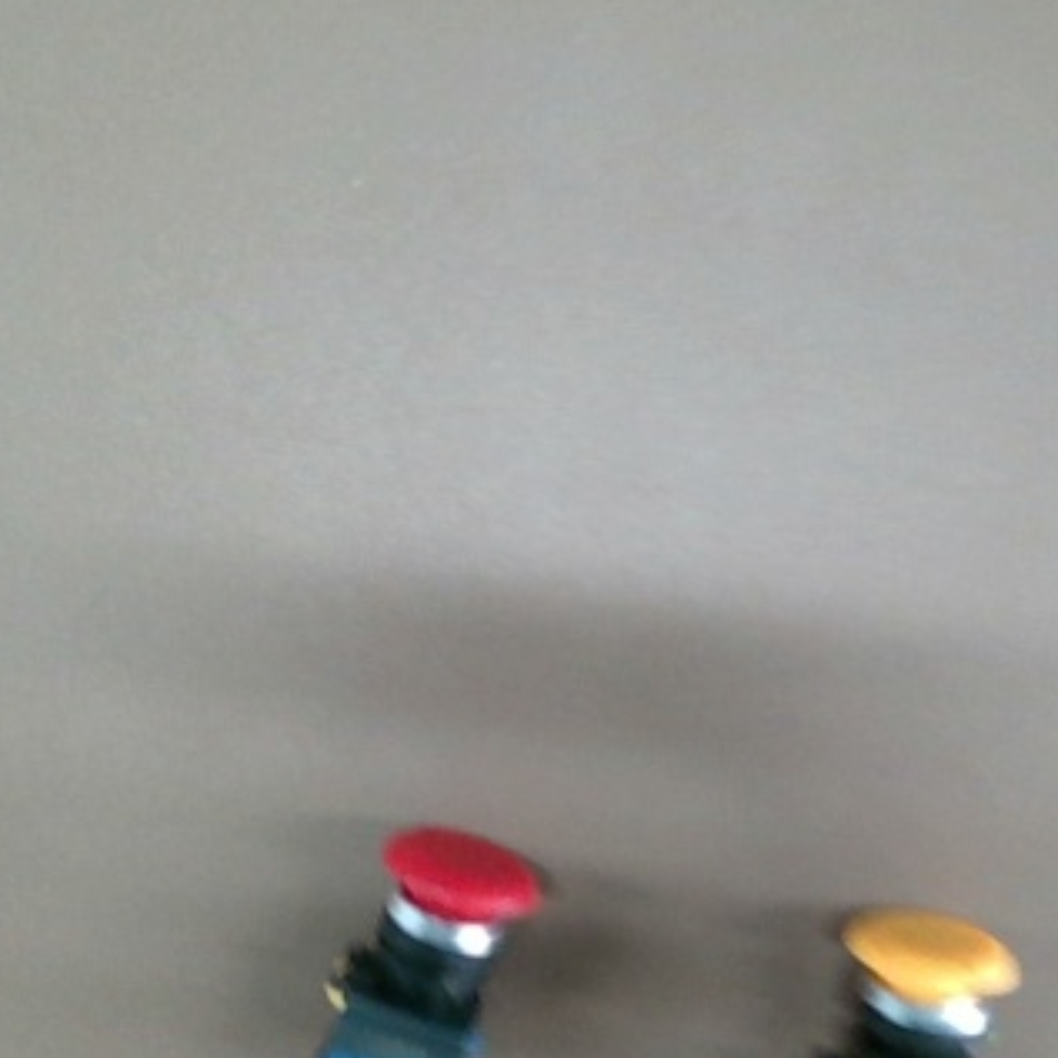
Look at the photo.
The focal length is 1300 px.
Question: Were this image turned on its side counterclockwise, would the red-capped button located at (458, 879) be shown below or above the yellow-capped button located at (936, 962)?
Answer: Below.

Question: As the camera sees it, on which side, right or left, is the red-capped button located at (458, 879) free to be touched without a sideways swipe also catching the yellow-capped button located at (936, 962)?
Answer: Left.

